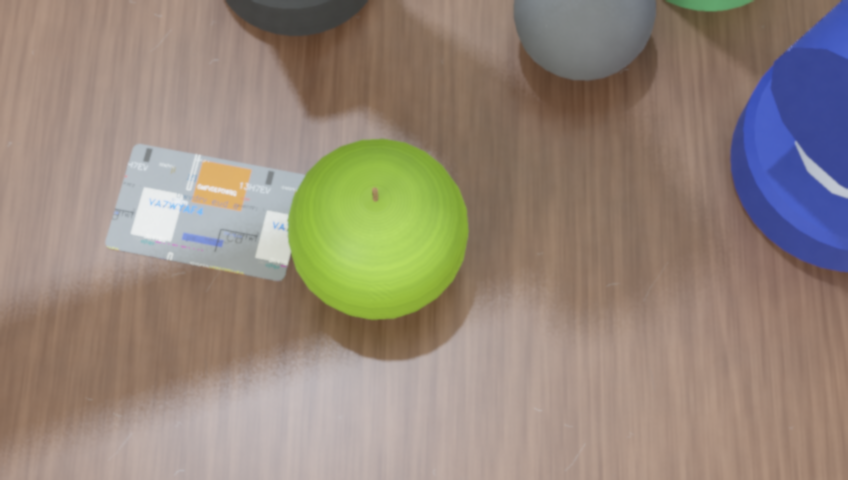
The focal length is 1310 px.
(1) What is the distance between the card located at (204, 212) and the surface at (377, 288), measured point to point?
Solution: 5 in
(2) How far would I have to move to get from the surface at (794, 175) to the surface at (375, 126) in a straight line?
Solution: 8 in
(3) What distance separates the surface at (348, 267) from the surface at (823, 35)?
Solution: 8 in
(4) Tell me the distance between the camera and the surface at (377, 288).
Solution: 22 in
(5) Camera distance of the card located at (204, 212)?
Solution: 24 in
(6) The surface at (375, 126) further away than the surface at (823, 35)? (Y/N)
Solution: Y
